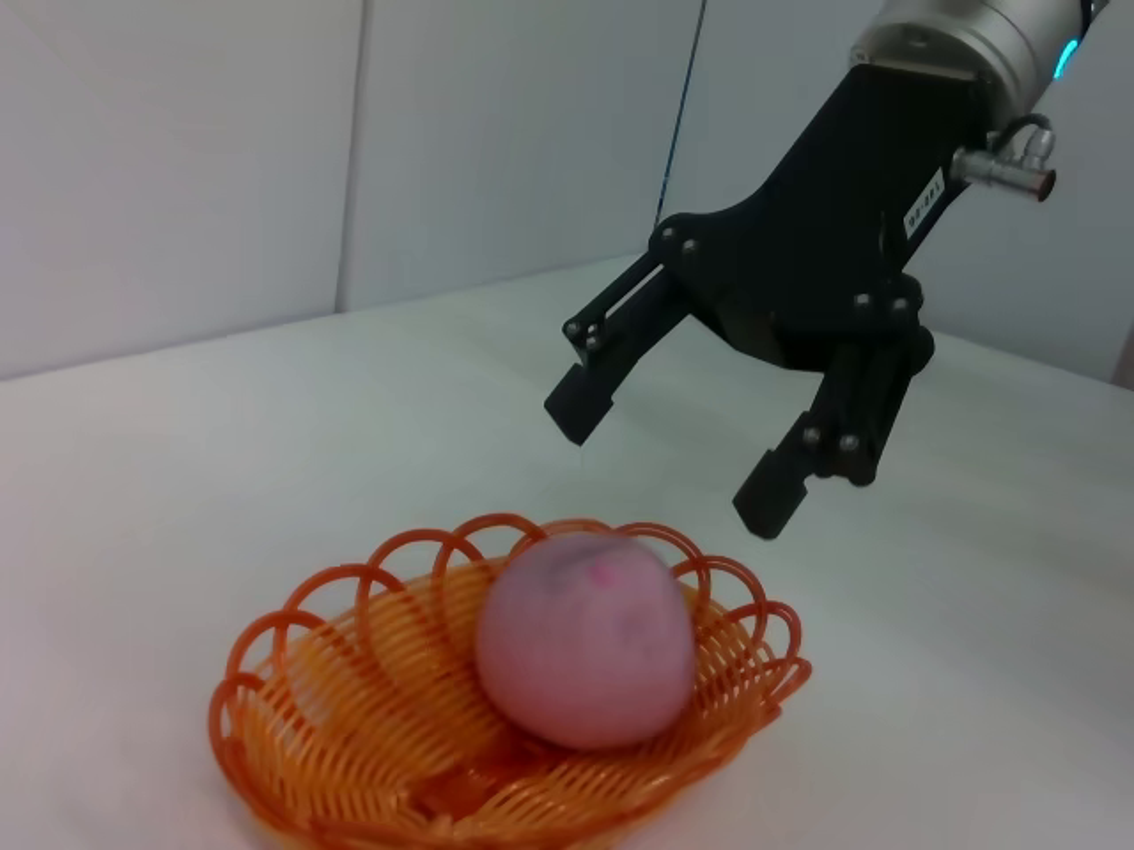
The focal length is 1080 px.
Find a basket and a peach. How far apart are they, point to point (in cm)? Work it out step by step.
Basket: pixel (321, 710), depth ≈ 28.3 cm
Peach: pixel (583, 643), depth ≈ 28.7 cm
Gap in the image plane ≈ 7.1 cm
Depth gap = 28.7 - 28.3 = 0.4 cm
Distance = sqrt(gap in the image plane^2 + depth gap^2) = sqrt(7.1^2 + 0.4^2) = 7.1 cm
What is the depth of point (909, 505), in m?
0.509
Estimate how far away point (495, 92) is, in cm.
66.8
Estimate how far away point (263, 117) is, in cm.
53.1
